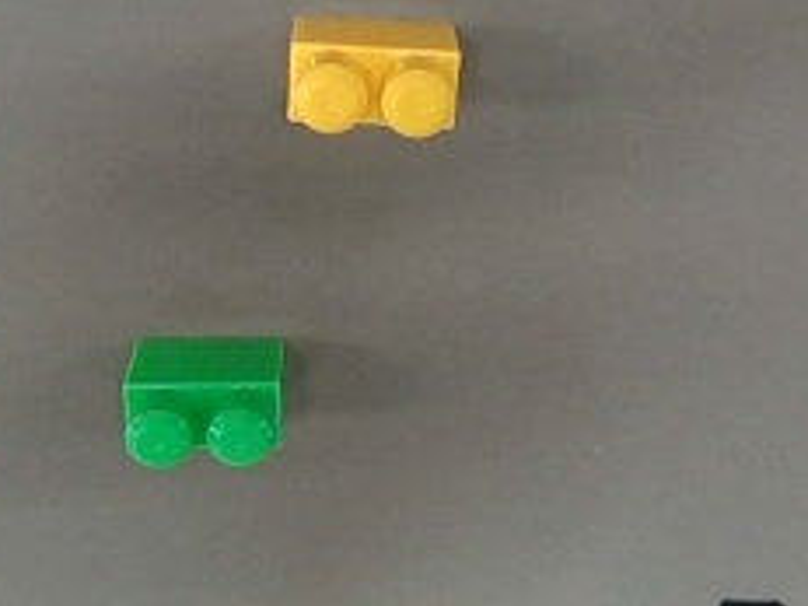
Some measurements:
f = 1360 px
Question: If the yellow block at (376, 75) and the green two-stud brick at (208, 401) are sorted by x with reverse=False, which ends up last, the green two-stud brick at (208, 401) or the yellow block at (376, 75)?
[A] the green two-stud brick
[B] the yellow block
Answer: [B] the yellow block

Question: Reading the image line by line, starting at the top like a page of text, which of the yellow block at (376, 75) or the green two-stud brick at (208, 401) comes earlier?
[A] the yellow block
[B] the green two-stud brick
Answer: [A] the yellow block

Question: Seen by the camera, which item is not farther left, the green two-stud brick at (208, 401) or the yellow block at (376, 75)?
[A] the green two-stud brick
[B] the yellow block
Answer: [B] the yellow block

